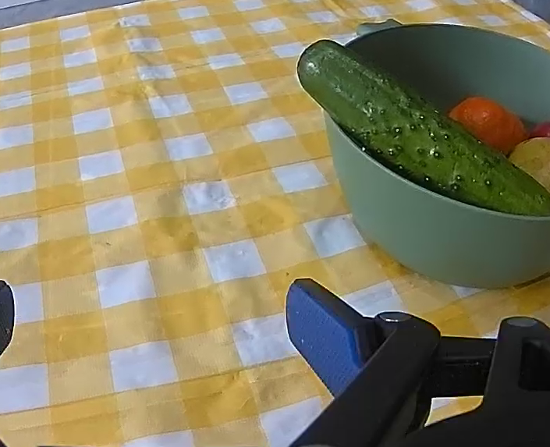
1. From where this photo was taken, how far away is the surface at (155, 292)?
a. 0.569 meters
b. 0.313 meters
b
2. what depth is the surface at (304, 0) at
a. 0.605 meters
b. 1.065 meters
a
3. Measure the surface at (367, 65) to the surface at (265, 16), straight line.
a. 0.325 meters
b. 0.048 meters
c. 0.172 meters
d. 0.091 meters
a
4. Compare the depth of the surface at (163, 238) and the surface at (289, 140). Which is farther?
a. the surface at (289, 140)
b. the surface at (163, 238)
a
